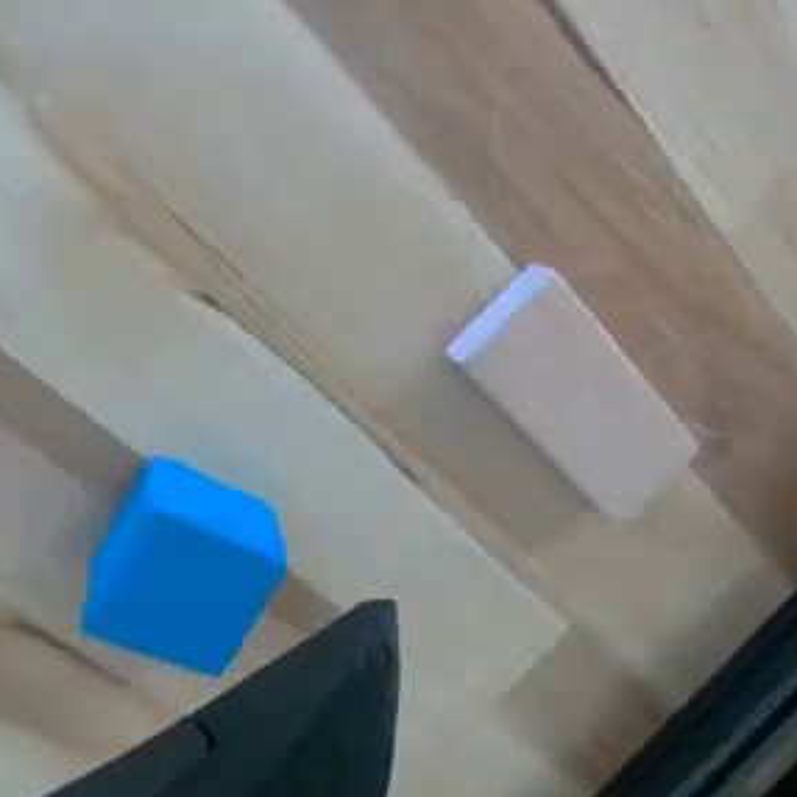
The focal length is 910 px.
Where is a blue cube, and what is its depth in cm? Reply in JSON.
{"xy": [190, 558], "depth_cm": 17.8}
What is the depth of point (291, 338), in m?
0.198
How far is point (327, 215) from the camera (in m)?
0.191
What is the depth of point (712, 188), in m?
0.220
